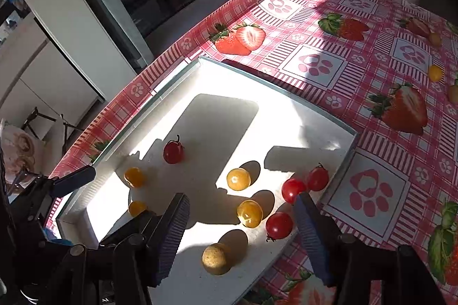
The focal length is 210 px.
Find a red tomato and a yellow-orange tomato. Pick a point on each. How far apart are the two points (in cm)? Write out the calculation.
Red tomato: at (291, 187), depth ~ 17.1 cm
Yellow-orange tomato: at (249, 210), depth ~ 16.6 cm
Offset in the image plane ~ 3.9 cm
Depth offset = 17.1 - 16.6 = 0.5 cm
Straight-line distance = sqrt(offset in the image plane**2 + depth offset**2) = sqrt(3.9**2 + 0.5**2) = 3.9 cm
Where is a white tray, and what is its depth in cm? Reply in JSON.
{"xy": [231, 118], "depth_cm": 23.2}
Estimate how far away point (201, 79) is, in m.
0.26
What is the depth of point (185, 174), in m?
0.21
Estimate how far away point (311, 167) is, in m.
0.19
